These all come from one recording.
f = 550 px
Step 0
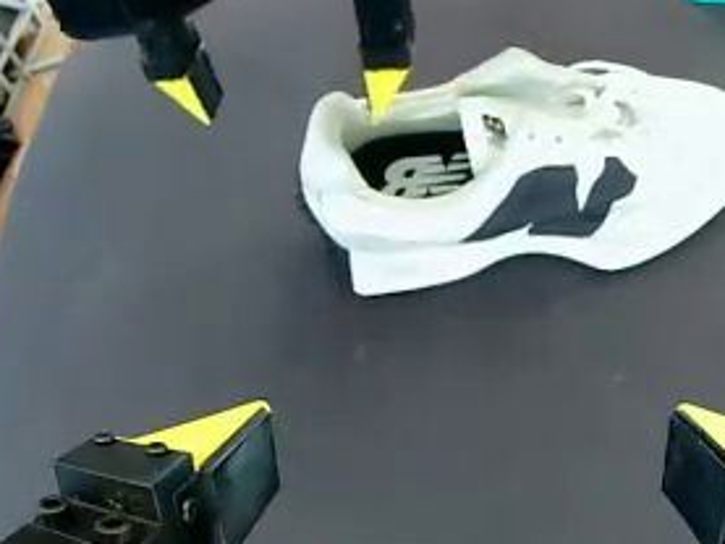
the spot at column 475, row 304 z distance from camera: 32.7 cm
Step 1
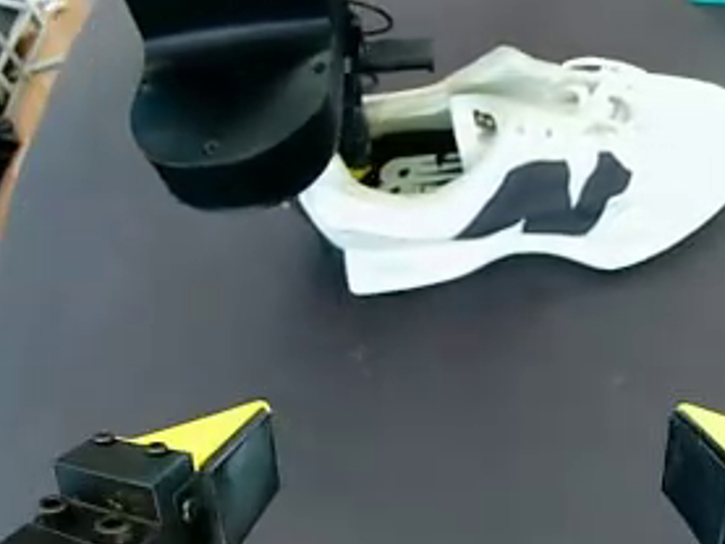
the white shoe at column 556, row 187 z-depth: 26.4 cm
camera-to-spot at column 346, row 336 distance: 33.6 cm
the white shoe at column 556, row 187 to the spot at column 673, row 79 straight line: 11.3 cm
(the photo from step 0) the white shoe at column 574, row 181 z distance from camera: 26.5 cm
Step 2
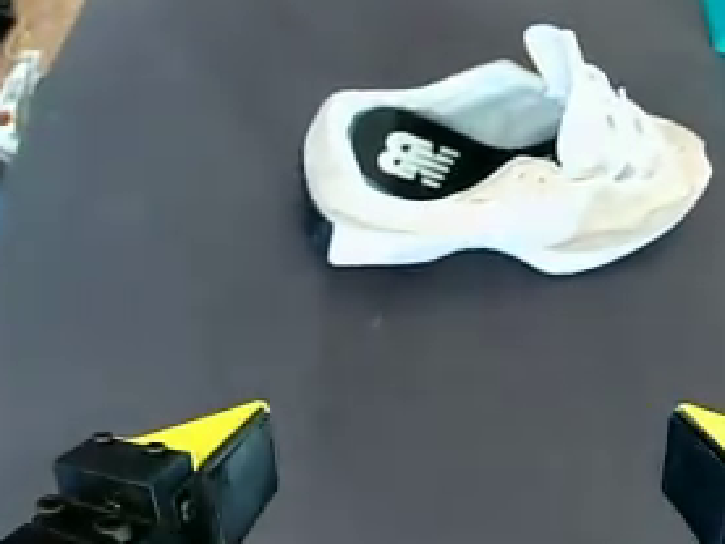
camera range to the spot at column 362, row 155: 31.3 cm
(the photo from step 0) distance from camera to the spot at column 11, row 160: 159.8 cm
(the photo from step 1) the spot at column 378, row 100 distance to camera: 29.8 cm
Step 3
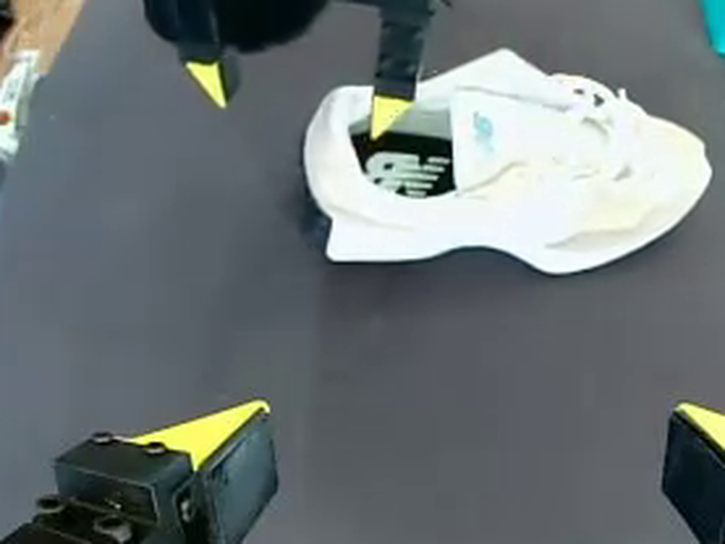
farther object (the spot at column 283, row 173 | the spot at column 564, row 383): The spot at column 283, row 173
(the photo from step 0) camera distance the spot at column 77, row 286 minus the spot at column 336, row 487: 9.1 cm
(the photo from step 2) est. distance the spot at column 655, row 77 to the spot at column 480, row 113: 21.8 cm
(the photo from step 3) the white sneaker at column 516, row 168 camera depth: 29.4 cm
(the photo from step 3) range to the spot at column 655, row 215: 33.3 cm
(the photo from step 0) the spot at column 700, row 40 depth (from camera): 36.9 cm
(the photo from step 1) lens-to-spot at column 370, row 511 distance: 29.4 cm
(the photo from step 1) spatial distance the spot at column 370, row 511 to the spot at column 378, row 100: 23.2 cm
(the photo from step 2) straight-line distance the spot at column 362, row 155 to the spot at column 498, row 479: 22.4 cm
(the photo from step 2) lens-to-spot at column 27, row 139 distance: 43.2 cm
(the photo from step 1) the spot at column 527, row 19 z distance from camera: 40.9 cm
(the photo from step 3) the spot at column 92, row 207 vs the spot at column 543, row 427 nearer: The spot at column 543, row 427
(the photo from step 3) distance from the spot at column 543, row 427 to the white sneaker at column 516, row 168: 17.6 cm
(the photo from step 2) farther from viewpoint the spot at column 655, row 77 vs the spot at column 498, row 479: The spot at column 655, row 77
